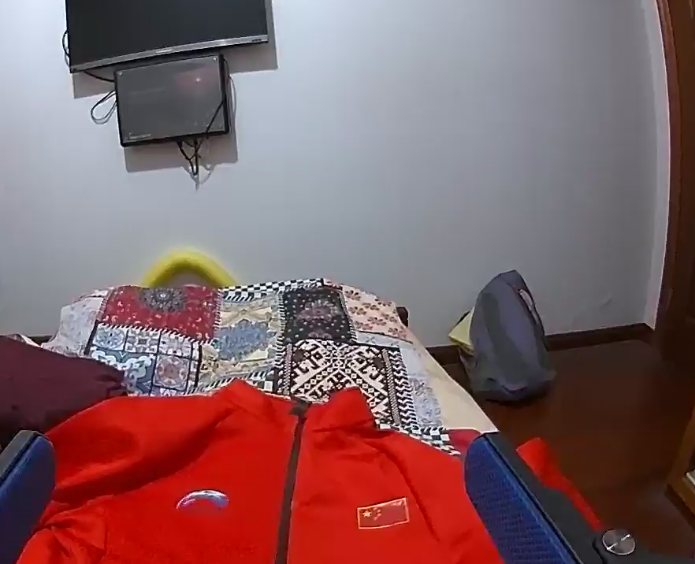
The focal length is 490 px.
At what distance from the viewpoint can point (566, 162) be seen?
1857 millimetres

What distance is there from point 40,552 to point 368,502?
15.02 inches

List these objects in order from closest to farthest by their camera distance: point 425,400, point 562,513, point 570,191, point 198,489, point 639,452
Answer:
point 562,513, point 198,489, point 425,400, point 639,452, point 570,191

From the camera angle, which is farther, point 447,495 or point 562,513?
point 447,495

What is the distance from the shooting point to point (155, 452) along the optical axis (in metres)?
0.53

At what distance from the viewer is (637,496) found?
113.7cm

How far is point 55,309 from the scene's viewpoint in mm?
1735

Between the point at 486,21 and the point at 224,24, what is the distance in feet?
3.28

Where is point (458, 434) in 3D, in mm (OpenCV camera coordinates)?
(183, 238, 736)

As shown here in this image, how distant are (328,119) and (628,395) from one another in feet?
5.13

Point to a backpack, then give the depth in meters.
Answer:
(507, 340), 1.719 meters

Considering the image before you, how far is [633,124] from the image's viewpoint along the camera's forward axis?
6.064 feet

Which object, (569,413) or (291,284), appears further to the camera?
(569,413)

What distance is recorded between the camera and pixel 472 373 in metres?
1.76

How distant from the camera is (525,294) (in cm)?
179.8

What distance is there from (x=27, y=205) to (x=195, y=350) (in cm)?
125.9

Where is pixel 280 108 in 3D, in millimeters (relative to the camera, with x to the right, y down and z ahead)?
(-222, -626, 1657)

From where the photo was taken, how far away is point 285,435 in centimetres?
63.4
